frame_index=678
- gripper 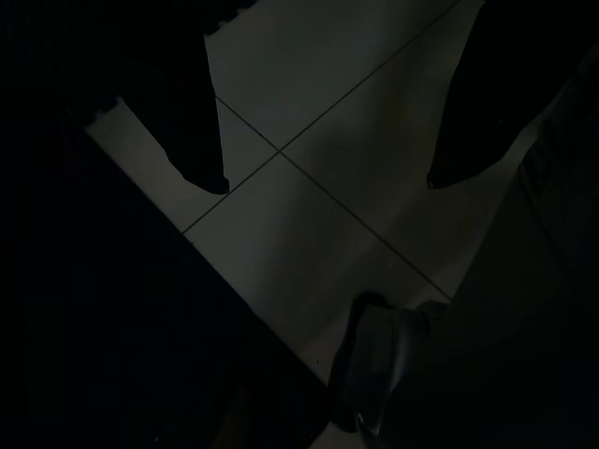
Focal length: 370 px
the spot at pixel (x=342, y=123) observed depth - 70.6 centimetres
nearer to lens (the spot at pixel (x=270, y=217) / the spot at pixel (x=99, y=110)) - the spot at pixel (x=270, y=217)
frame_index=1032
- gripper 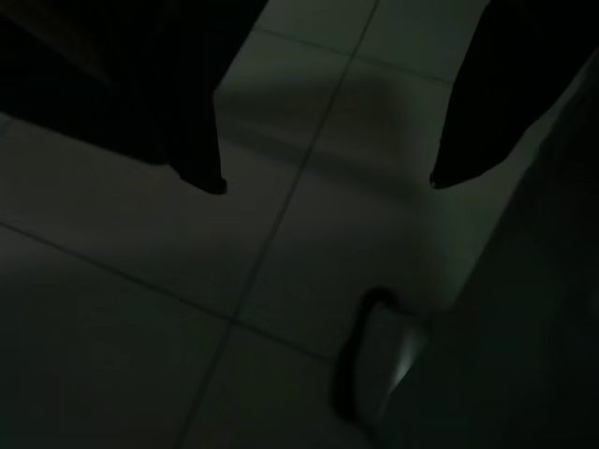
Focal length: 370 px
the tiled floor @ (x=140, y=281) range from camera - 60.2 centimetres
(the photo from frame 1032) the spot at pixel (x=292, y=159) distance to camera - 66.9 centimetres
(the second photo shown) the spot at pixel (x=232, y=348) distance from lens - 55.9 centimetres
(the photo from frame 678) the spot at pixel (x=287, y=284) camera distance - 60.2 centimetres
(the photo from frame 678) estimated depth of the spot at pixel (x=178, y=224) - 65.2 centimetres
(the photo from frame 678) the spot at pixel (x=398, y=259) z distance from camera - 60.4 centimetres
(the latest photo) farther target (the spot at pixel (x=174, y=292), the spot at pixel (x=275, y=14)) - the spot at pixel (x=275, y=14)
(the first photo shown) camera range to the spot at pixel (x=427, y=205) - 63.4 centimetres
